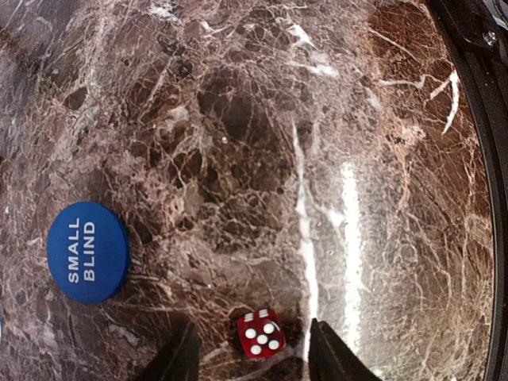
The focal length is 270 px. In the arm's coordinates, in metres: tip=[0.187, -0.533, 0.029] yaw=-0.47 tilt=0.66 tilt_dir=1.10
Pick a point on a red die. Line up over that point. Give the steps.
Red die: at (262, 337)
Where the gripper would land: (253, 335)
Offset right in the picture ≈ 0.003 m
Offset up in the picture ≈ 0.000 m
Picture right, in the arm's axes = (cos(yaw), sin(yaw)) = (cos(-0.47), sin(-0.47)) = (0.892, -0.453)
Picture up, in the arm's axes = (-sin(yaw), cos(yaw)) = (0.453, 0.892)
Move = offset right * picture right + offset up * picture up = 0.003 * (0.892, -0.453) + 0.000 * (0.453, 0.892) = (0.003, -0.001) m
Target = tip + move = (0.187, -0.533) + (0.003, -0.001) = (0.190, -0.534) m
Distance to move = sqrt(0.003^2 + (-0.001)^2) = 0.003 m
Already lined up (within 0.02 m)? 0.003 < 0.02, so yes
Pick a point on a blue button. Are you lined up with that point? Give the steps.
Blue button: at (87, 237)
Where the gripper would land: (253, 335)
Offset right in the picture ≈ -0.076 m
Offset up in the picture ≈ 0.038 m
Picture right, in the arm's axes = (cos(yaw), sin(yaw)) = (cos(-0.47), sin(-0.47)) = (0.892, -0.453)
Picture up, in the arm's axes = (-sin(yaw), cos(yaw)) = (0.453, 0.892)
Move = offset right * picture right + offset up * picture up = -0.076 * (0.892, -0.453) + 0.038 * (0.453, 0.892) = (-0.051, 0.068) m
Target = tip + move = (0.187, -0.533) + (-0.051, 0.068) = (0.136, -0.465) m
Distance to move = sqrt((-0.051)^2 + 0.068^2) = 0.085 m
Lined up (within 0.02 m)? 0.085 >= 0.02, so no
